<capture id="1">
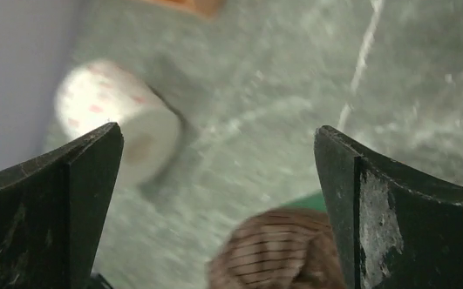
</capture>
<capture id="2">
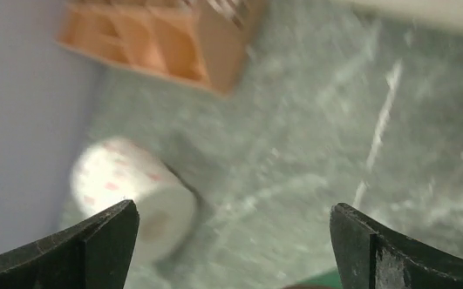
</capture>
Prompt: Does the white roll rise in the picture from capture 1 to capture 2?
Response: no

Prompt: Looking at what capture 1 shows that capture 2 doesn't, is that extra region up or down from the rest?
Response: down

